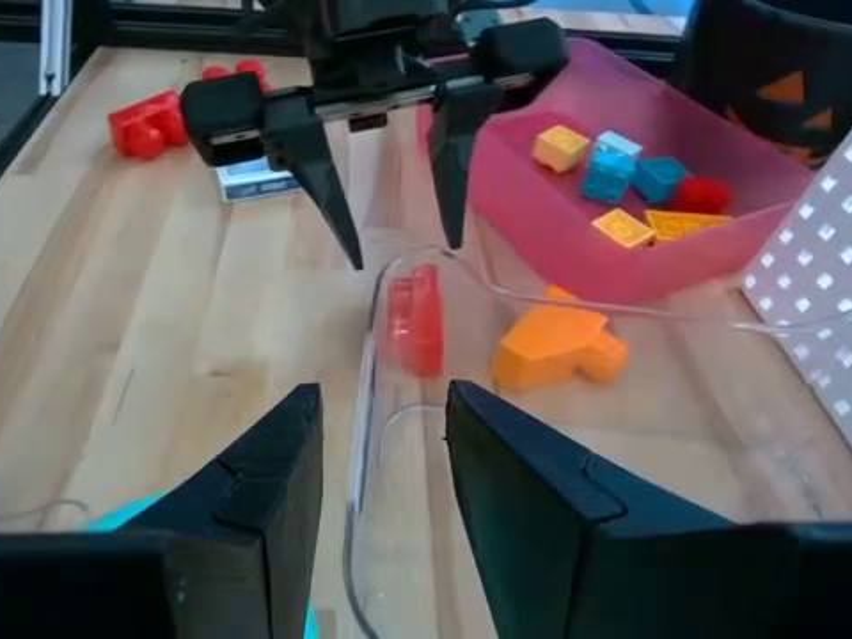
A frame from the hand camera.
Input: Let's figure out how wide the teal die at pixel (657, 176) is. [cm] Number only.
Output: 3.4
Input: Depth to the teal die at pixel (657, 176), please. [cm] Number only.
Output: 44.9
